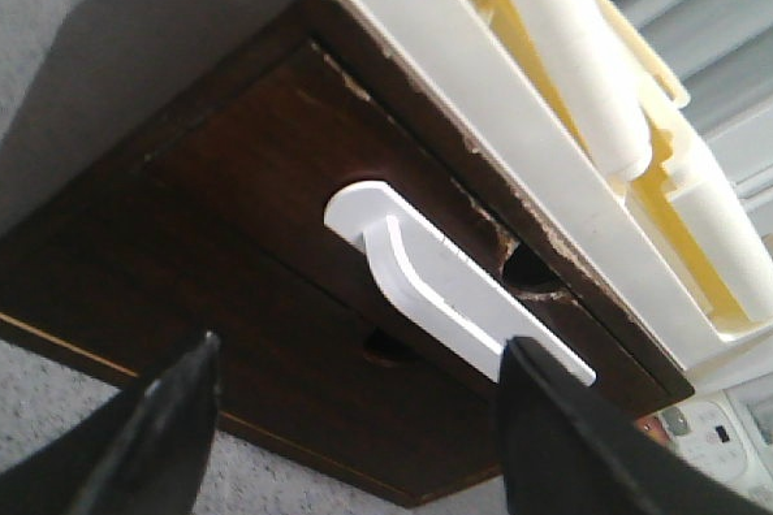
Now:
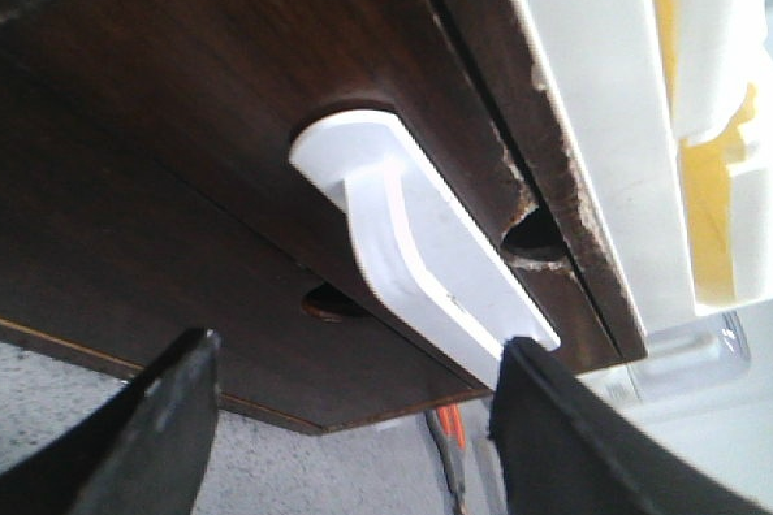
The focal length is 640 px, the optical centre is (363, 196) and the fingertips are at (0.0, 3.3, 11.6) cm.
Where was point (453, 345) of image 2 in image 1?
[464, 344]
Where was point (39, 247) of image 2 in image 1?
[173, 309]
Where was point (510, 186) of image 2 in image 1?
[488, 227]
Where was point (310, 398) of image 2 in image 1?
[395, 459]
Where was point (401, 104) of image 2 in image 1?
[388, 175]
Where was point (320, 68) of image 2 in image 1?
[330, 159]
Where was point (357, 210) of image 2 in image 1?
[371, 249]
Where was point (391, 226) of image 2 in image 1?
[392, 252]
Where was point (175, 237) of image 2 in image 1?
[261, 294]
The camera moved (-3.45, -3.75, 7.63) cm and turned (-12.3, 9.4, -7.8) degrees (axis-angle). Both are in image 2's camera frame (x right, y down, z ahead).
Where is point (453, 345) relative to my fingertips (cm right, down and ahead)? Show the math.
Match in image 1: (464, 344)
Lens distortion: small
Without the rotation = (464, 344) rotated by (12.3, -9.4, 7.8) degrees = (346, 208)
Parallax in y = 208 - 345 = -137 px
Pixels from centre = 208 - 196 = 12 px
Depth = (focal length × move down - pixels from centre × move ahead) / parallax = (640 × (-3.75) - 12 × 7.63) / (-137) = (-2400 - 91.56) / (-137) = -2491.56 / (-137) = 18.2 cm
Right of the camera = (x - centre x) × depth / focal length = (453 - 363) × 18.2 / 640 = 2.6 cm
Down from the camera = (y - centre y) × depth / focal length = (345 - 196) × 18.2 / 640 = 4.2 cm
From the fingertips = (right, down, depth) - fingertips = (2.6, 4.2, 18.2) - (0.0, 3.3, 11.6) = (2.6, 0.9, 6.6) cm
Between the fingers? no
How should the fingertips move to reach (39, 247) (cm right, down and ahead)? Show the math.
Match in image 1: (173, 309)
Lens distortion: small
Without the rotation = (173, 309) rotated by (12.3, -9.4, 7.8) degrees = (49, 138)
Parallax in y = 138 - 247 = -109 px
Pixels from centre = 138 - 196 = -58 px
Depth = (focal length × move down - pixels from centre × move ahead) / parallax = (640 × (-3.75) - (-58) × 7.63) / (-109) = (-2400 - (-442.54)) / (-109) = -1957.46 / (-109) = 18.0 cm
Right of the camera = (x - centre x) × depth / focal length = (39 - 363) × 18.0 / 640 = -9.1 cm
Down from the camera = (y - centre y) × depth / focal length = (247 - 196) × 18.0 / 640 = 1.4 cm
From the fingertips = (right, down, depth) - fingertips = (-9.1, 1.4, 18.0) - (0.0, 3.3, 11.6) = (-9.1, -1.9, 6.4) cm
Between the fingers? no
